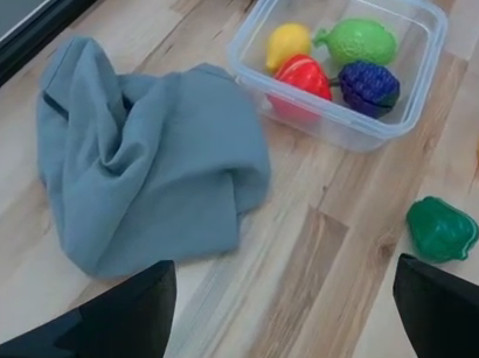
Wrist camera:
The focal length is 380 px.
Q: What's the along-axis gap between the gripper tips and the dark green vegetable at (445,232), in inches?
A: About 7.1 inches along the axis.
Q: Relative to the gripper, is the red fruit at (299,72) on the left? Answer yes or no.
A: No.
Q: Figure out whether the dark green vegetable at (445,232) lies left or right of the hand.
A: From what I can see, right.
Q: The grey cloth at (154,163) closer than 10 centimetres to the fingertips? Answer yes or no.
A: No.
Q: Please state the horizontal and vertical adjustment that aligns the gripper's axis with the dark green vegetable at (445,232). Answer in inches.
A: It's 5.8 inches right and 2.5 inches down.
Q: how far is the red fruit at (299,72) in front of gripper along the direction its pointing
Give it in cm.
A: 26.1 centimetres forward.
